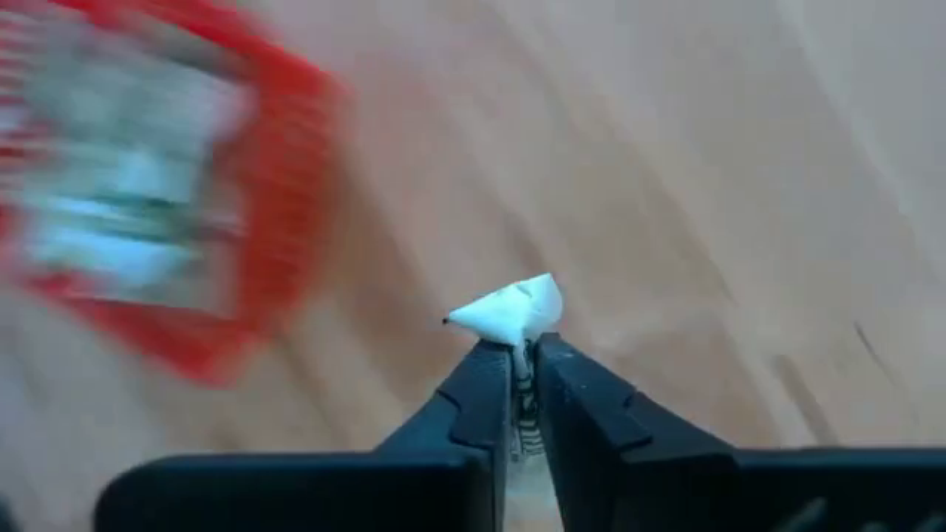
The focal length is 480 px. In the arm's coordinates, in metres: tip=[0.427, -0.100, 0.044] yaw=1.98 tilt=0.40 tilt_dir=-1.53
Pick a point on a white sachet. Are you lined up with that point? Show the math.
White sachet: at (509, 309)
Spot straight below the gripper: (568, 295)
Gap right in the image ≈ -0.003 m
Gap up in the image ≈ 0.011 m (measured parallel to the ground, though from here the point appears below the landing spot)
Image right, in the arm's axes = (cos(yaw), sin(yaw)) = (cos(1.98), sin(1.98)) = (-0.398, 0.917)
Image up, in the arm's axes = (-sin(yaw), cos(yaw)) = (-0.917, -0.398)
Move = gap right × image right + gap up × image up = -0.003 × (-0.398, 0.917) + 0.011 × (-0.917, -0.398) = (-0.009, -0.007) m
New position = tip + move = (0.427, -0.100) + (-0.009, -0.007) = (0.418, -0.107) m
Length of the move = √((-0.009)² + (-0.007)²) = 0.011 m
Lined up (within 0.02 m)? 0.011 < 0.02, so yes
